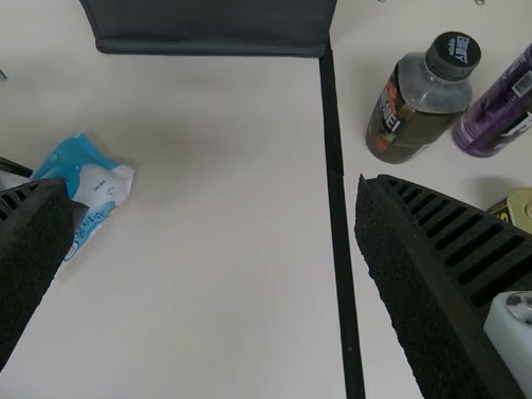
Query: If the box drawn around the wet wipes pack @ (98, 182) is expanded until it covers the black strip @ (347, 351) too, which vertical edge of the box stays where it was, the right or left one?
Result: Left.
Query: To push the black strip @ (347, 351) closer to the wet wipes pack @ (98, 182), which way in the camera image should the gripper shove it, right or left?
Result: Left.
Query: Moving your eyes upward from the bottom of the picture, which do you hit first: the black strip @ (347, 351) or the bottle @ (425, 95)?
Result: The black strip.
